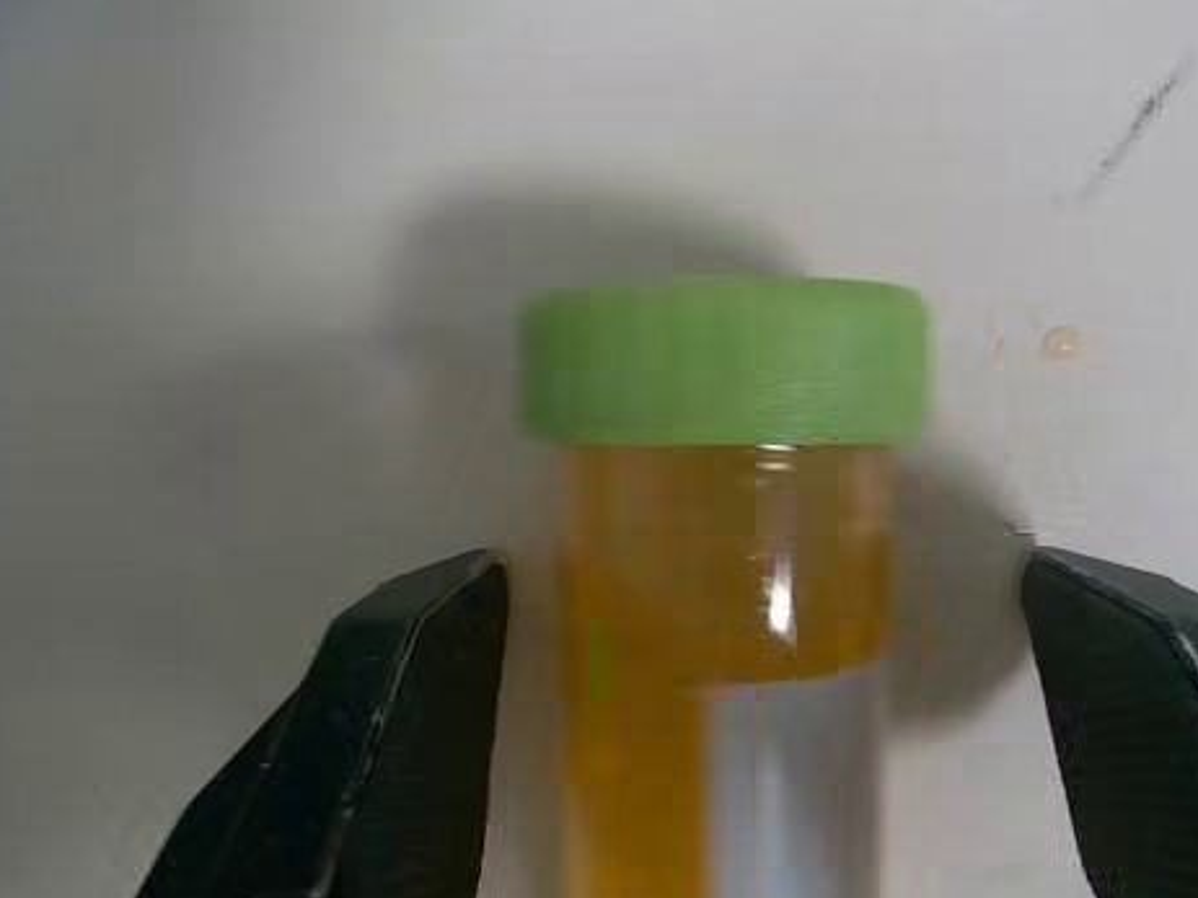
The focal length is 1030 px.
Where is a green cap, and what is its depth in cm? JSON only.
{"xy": [668, 363], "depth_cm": 7.8}
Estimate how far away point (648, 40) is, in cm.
9.9
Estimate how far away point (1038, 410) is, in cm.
10.1
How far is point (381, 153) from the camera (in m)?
0.101
